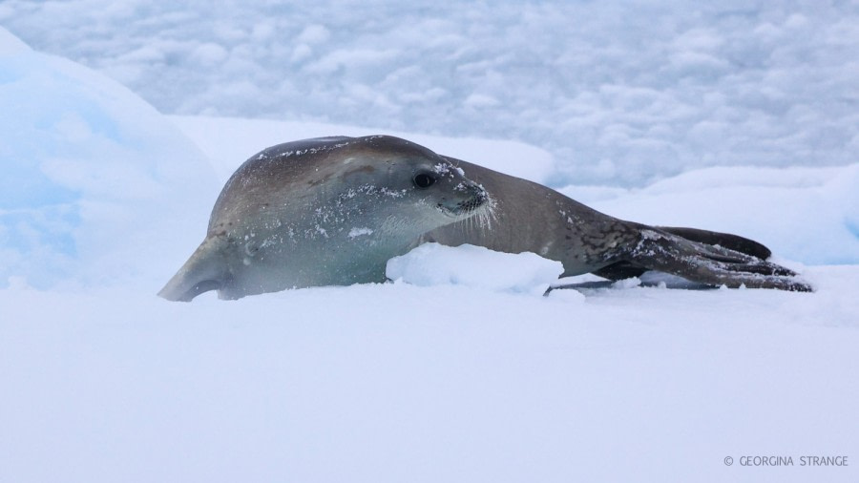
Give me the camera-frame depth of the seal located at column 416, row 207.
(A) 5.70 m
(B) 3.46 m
B
